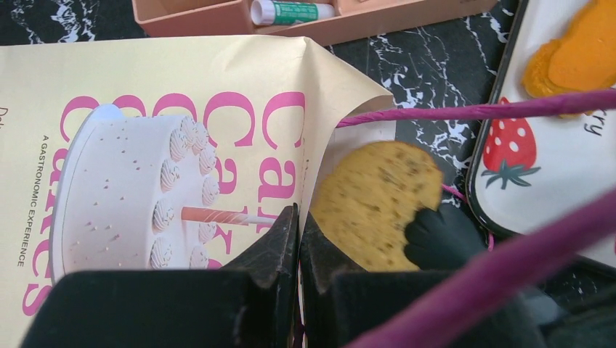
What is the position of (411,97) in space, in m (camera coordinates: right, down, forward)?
(0.107, -0.078, 0.307)

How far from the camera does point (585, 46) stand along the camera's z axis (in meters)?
0.271

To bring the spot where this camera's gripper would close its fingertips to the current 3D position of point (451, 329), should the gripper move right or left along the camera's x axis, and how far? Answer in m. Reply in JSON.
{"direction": "right", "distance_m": 0.017}

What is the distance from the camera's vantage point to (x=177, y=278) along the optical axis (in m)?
0.034

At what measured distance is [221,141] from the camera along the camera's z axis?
0.182 meters

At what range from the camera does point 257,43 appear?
18.8 cm

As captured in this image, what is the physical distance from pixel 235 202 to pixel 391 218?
100mm

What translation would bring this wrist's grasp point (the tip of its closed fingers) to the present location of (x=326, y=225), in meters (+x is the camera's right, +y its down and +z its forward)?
(0.018, 0.013, 0.056)

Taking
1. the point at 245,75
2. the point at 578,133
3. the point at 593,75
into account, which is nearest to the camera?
the point at 245,75

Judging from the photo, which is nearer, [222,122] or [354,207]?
[222,122]

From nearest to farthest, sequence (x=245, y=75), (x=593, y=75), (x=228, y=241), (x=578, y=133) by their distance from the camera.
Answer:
(x=228, y=241)
(x=245, y=75)
(x=593, y=75)
(x=578, y=133)

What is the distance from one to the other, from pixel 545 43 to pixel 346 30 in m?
0.198

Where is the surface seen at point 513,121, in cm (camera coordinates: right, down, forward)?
(20.0, -5.3, 29.5)

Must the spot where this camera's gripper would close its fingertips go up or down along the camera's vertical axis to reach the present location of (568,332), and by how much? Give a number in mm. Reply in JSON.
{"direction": "down", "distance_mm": 64}

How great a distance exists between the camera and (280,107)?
0.179 m

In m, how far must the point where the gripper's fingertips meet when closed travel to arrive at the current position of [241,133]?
0.064

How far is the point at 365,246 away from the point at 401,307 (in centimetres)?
17.4

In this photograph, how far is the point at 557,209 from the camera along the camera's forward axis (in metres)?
0.281

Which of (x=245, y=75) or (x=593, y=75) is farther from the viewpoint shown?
(x=593, y=75)

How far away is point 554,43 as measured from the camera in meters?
0.287

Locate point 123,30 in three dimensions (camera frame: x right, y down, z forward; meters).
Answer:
(-0.190, -0.156, 0.331)

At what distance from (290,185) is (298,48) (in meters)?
0.080

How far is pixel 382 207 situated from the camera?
0.669ft

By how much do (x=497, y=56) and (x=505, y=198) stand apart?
0.143m

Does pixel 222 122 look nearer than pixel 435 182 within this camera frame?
Yes

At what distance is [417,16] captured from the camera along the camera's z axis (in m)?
0.299

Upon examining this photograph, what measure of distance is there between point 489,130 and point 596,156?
108 mm
